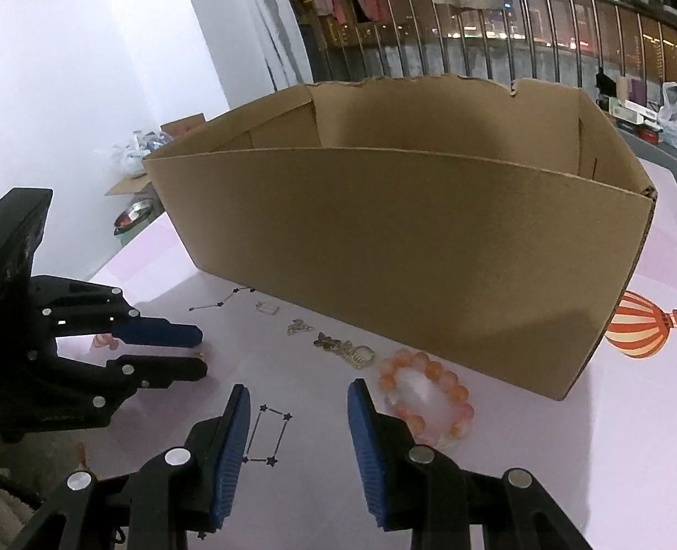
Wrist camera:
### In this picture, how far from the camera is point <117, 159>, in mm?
1236

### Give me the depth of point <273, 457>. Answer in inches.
5.7

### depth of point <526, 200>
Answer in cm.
9.3

